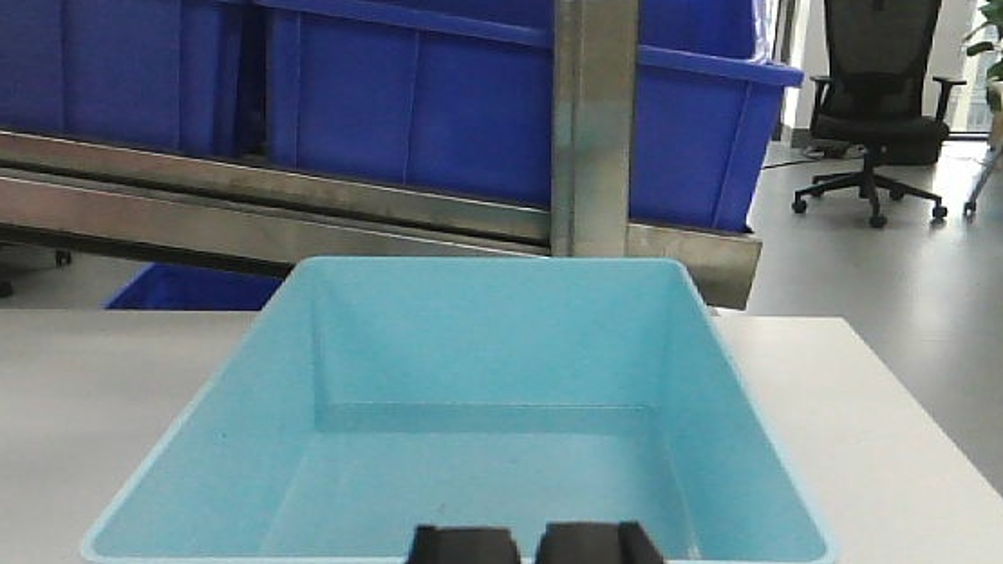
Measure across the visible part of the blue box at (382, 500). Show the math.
Physical span ≈ 25.5 cm
Edges: (83, 556), (765, 430)
Apparent span = sqrt((765 - 83)^2 + (556 - 430)^2) = 694 px
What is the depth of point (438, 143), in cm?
75.8
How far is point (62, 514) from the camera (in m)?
0.47
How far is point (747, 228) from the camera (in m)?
0.77
